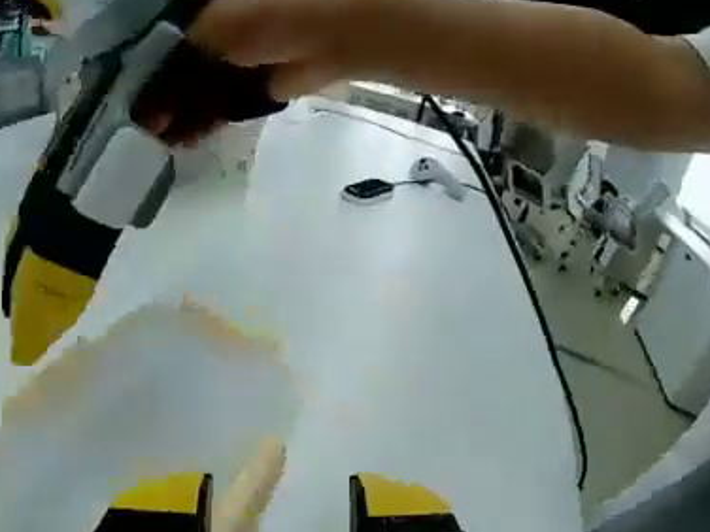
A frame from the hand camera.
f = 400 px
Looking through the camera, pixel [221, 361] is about 28.3 centimetres away.
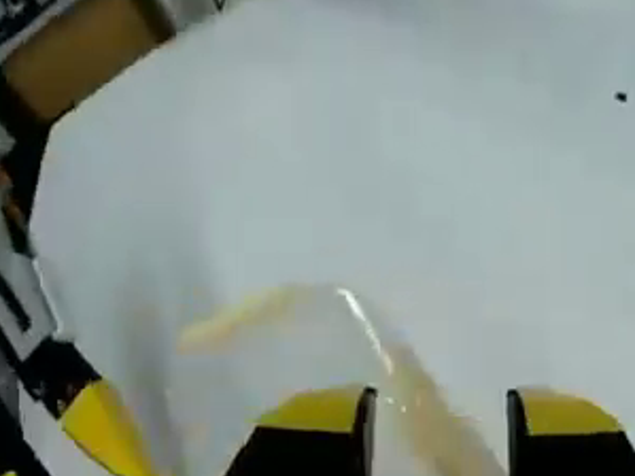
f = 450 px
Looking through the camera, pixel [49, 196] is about 49.8 centimetres away.
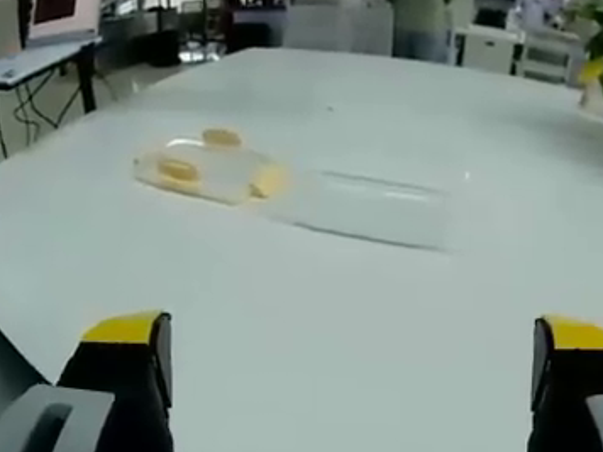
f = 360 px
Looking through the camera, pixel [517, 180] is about 40.8 centimetres away.
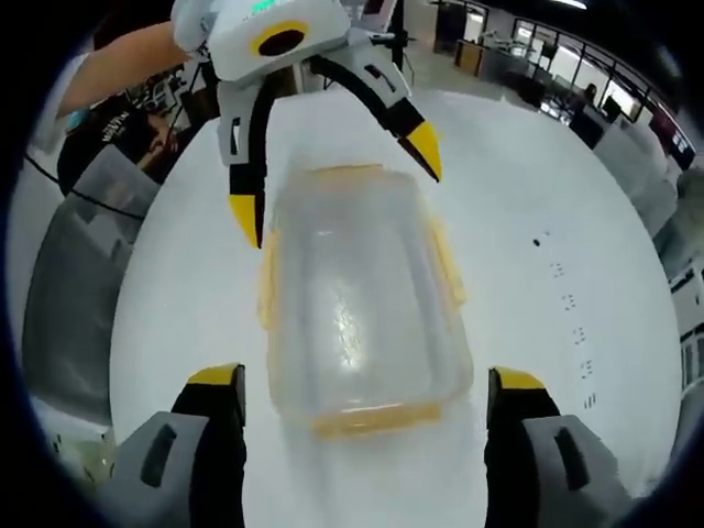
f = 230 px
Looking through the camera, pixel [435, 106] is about 40.3 centimetres away.
